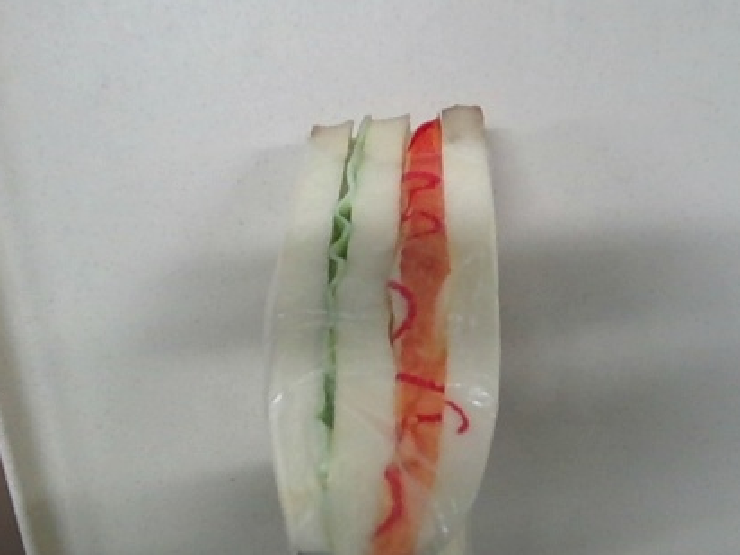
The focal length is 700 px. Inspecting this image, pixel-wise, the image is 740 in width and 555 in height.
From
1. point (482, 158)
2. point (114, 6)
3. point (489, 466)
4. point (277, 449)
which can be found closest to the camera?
point (277, 449)

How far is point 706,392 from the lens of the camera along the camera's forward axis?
0.226m

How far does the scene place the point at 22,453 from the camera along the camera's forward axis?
0.228 meters

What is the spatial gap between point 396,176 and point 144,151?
3.34 inches

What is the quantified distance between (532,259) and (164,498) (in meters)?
0.145

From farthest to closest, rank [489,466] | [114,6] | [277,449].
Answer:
[489,466]
[114,6]
[277,449]

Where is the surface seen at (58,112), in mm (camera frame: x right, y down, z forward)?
(-90, -47, 212)

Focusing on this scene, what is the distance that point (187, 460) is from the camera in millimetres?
232

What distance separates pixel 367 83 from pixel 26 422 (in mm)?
151

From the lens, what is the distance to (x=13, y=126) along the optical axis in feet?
0.699

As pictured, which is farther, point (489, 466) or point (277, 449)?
point (489, 466)

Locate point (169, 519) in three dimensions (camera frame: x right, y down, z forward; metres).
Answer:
(-0.067, 0.082, 0.235)

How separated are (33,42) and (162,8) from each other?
38mm

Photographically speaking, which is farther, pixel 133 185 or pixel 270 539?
pixel 270 539

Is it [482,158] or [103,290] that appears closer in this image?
[482,158]

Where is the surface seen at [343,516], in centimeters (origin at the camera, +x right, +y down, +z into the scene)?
(-0.5, 4.4, 12.6)

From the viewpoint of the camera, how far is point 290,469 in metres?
0.133

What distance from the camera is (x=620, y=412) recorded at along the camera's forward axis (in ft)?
0.747

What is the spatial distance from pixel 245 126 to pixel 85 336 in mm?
83

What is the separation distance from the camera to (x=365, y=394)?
13.8 cm

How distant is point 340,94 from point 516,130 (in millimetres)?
54

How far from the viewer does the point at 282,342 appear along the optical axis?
0.484 ft

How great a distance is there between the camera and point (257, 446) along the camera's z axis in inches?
9.09
